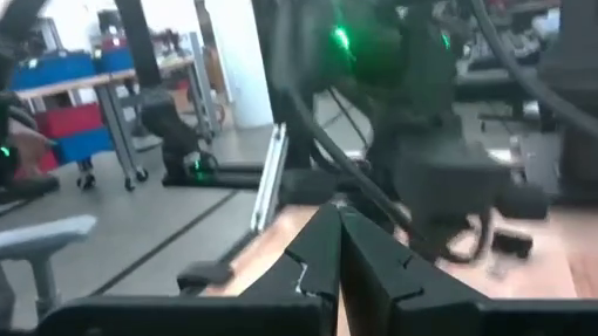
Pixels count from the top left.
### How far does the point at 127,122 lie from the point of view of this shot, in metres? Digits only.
3.077

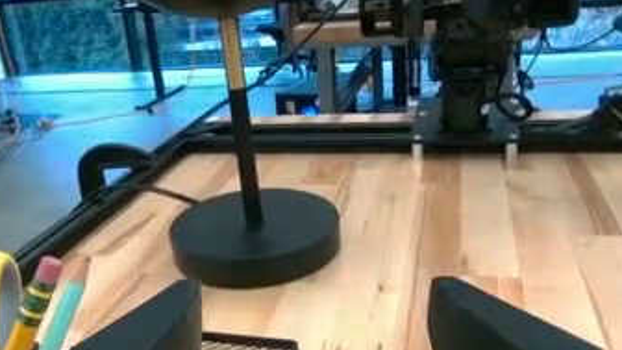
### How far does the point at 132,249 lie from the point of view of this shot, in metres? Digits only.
0.555

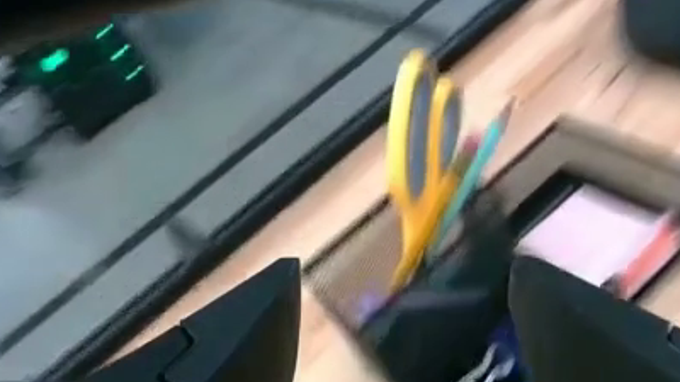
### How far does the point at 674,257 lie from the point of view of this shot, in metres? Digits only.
0.323

